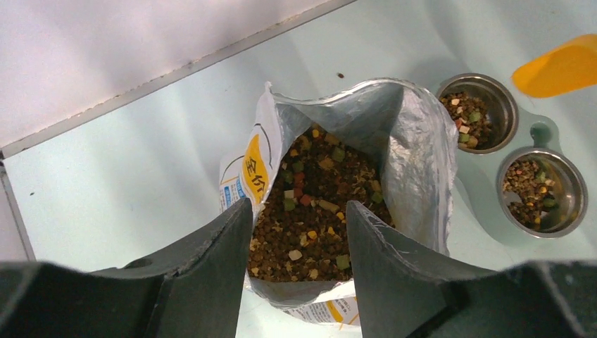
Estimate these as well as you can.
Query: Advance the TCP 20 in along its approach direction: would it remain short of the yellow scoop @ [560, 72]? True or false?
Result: False
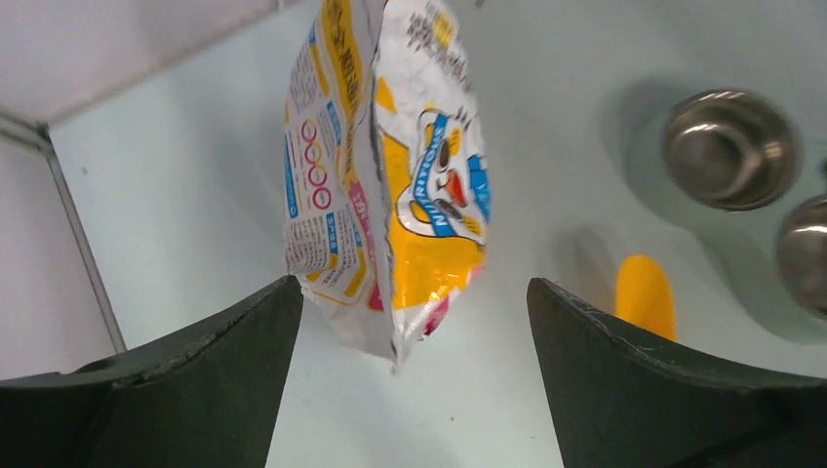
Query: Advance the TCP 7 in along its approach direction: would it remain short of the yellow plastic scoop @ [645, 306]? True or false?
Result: False
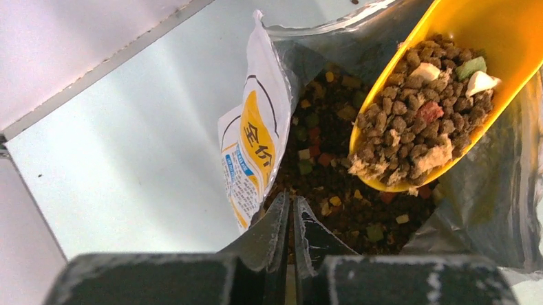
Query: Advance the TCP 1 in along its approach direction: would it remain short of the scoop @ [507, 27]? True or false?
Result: True
